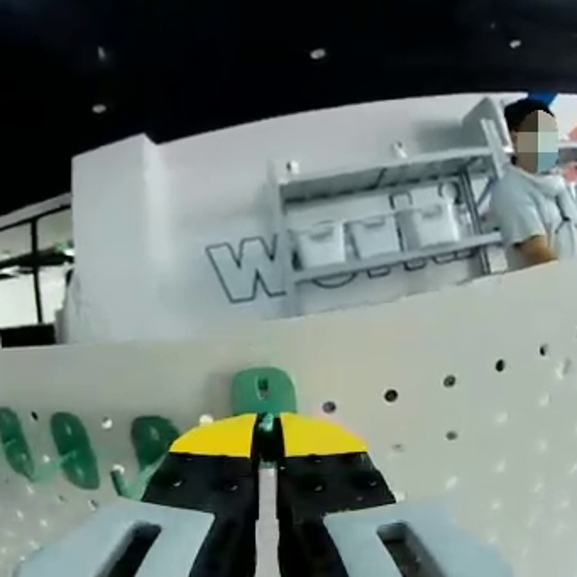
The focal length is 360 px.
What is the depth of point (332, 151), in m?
2.708
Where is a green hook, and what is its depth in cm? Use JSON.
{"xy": [264, 390], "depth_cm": 13.4}
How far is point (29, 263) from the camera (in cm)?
347.8
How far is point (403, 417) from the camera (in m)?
0.130
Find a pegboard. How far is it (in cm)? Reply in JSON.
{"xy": [481, 420], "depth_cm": 12.5}
